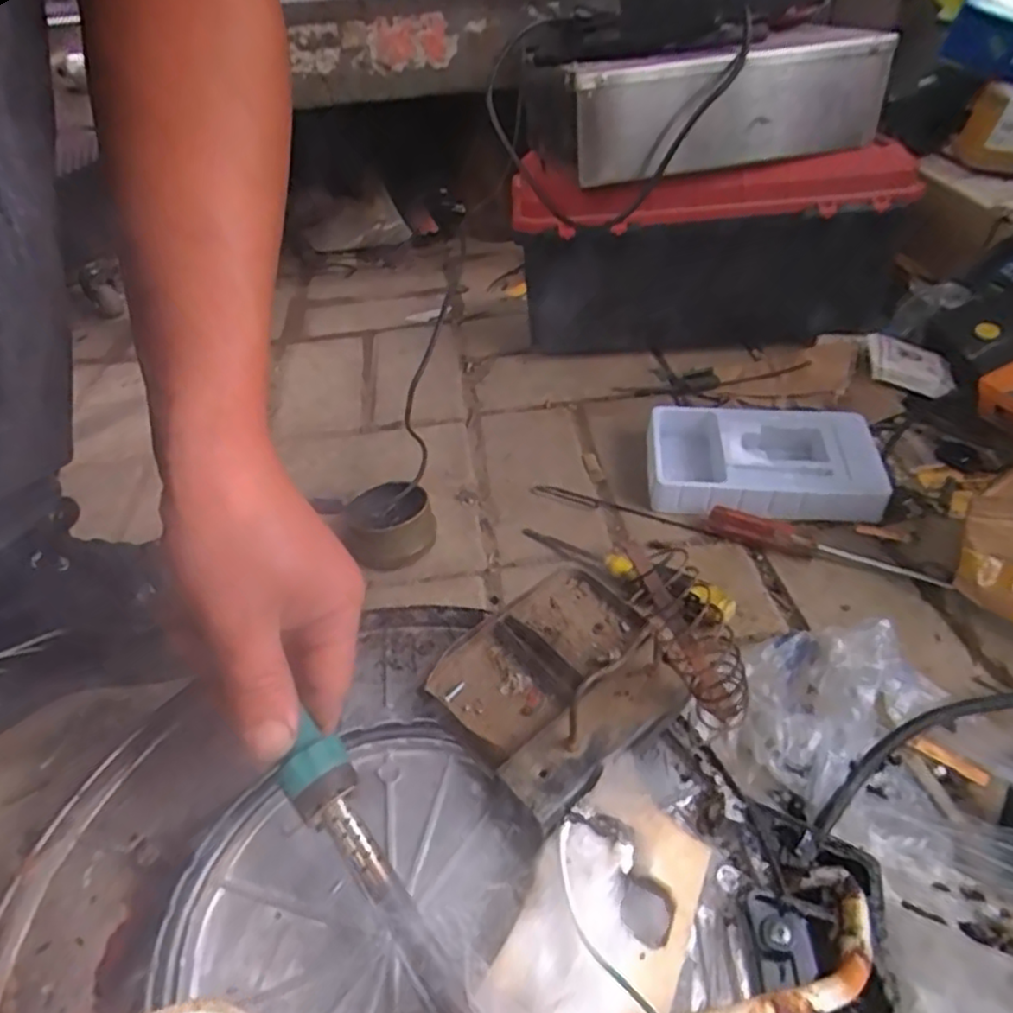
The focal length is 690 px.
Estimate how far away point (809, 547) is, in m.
0.49
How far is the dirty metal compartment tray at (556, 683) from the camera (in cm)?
34.7
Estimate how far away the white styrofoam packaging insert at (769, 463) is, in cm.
56.8
